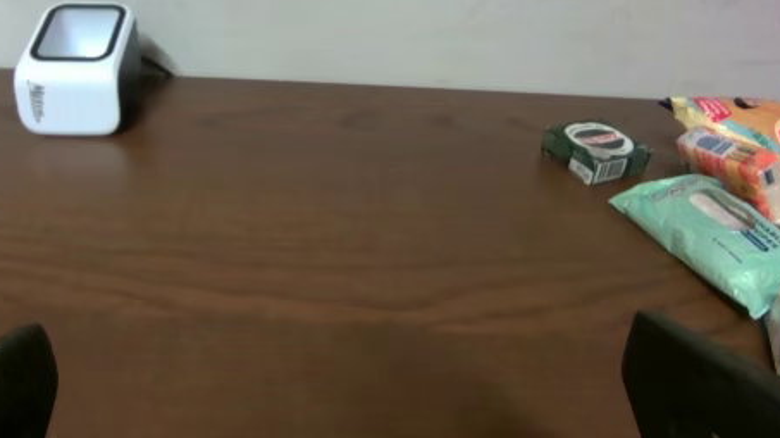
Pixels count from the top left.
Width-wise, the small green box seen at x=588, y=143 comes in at 7.8 cm.
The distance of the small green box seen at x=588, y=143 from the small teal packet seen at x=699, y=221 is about 11.3 cm.
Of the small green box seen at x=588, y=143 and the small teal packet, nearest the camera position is the small teal packet.
